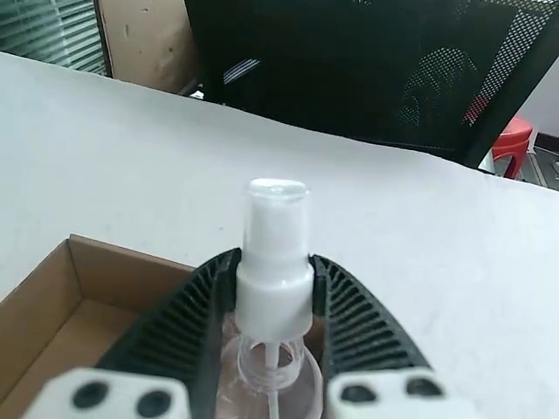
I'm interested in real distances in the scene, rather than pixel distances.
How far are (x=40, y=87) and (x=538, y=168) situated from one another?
1902mm

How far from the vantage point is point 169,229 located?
0.30 metres

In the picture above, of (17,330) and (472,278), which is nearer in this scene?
(17,330)

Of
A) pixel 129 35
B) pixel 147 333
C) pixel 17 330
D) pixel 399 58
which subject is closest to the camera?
pixel 147 333

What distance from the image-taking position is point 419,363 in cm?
9.1

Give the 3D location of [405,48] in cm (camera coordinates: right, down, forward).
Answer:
(13.7, -18.6, 45.4)

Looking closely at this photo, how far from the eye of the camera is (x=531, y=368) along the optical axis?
25.2cm

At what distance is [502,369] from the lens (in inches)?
9.80

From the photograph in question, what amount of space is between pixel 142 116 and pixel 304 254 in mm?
347

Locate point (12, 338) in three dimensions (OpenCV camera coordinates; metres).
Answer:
(-0.135, 0.063, 0.194)

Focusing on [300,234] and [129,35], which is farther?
[129,35]

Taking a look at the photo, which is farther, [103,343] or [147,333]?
[103,343]

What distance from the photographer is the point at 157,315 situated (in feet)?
0.33

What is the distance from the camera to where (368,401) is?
0.251ft

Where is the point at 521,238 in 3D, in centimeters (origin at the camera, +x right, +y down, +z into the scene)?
(20.7, 2.5, 34.7)

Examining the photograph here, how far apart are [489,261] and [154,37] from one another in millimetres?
709

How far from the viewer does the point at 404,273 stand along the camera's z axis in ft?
0.98

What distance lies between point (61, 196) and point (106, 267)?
0.383 feet

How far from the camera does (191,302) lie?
0.351 feet

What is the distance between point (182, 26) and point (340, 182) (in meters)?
0.60

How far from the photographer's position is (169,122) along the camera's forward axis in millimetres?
411

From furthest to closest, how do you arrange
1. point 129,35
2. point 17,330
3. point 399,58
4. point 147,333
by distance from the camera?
point 129,35, point 399,58, point 17,330, point 147,333

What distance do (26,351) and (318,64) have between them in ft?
1.37
